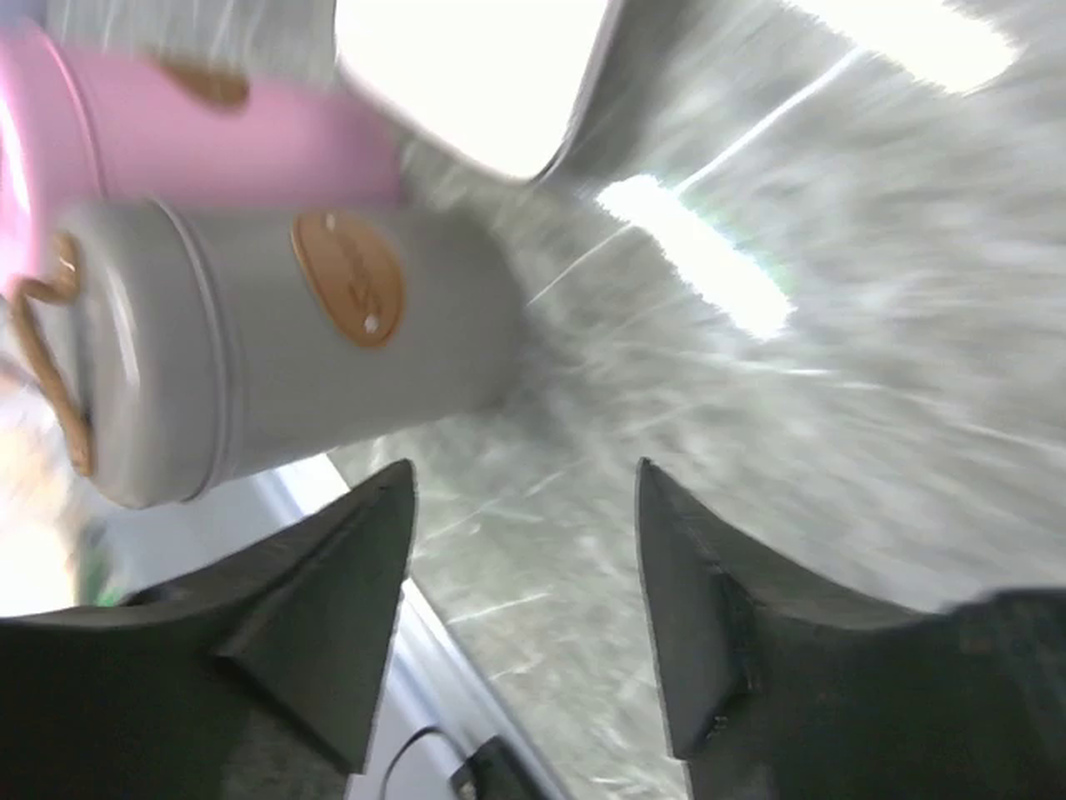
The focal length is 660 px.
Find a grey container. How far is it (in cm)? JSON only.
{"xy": [227, 345], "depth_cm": 20.2}
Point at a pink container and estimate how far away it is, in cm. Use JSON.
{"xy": [94, 124], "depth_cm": 24.1}
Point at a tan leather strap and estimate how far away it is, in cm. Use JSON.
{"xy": [60, 290], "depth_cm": 20.7}
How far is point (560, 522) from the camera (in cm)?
31.6
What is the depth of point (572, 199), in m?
0.27
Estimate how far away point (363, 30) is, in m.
0.30
